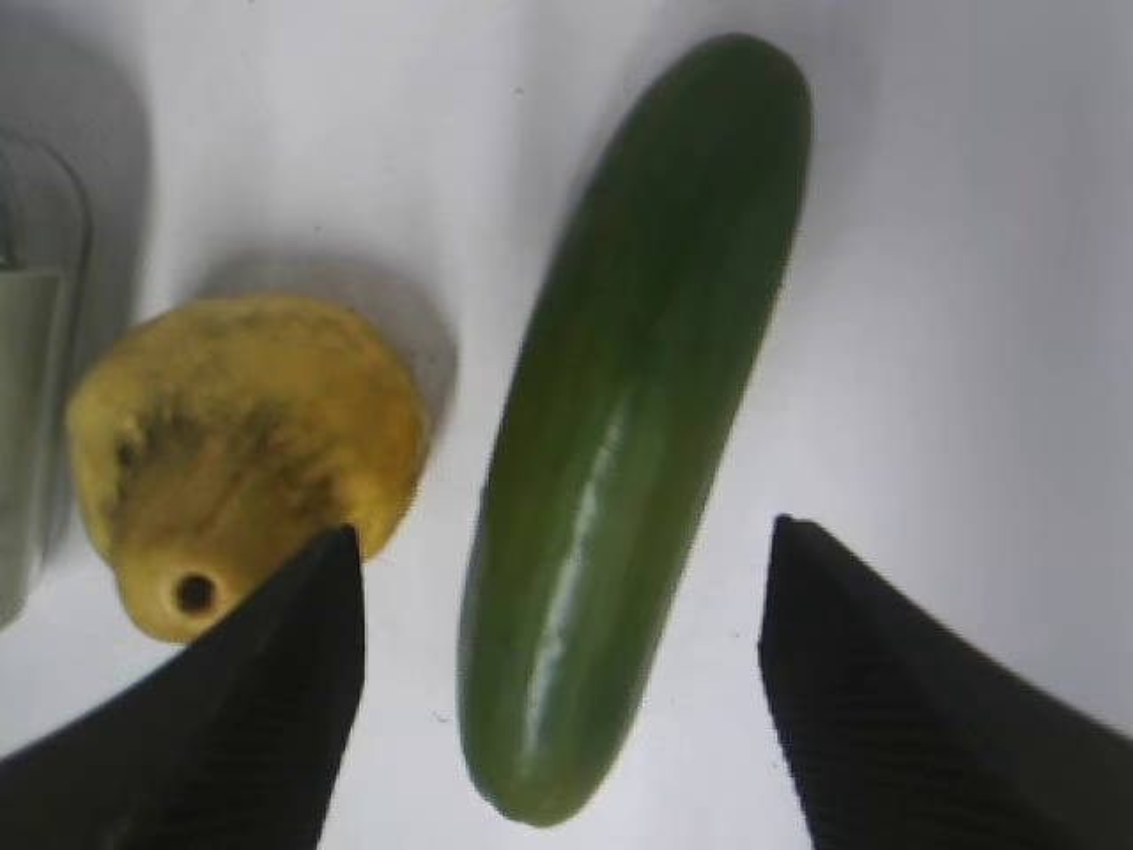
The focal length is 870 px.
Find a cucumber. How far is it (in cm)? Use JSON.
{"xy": [638, 408], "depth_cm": 17.4}
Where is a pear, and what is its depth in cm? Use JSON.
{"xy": [250, 452], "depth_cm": 16.1}
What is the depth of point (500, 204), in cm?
20.9
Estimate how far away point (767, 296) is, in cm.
18.2
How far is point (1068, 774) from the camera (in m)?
0.064
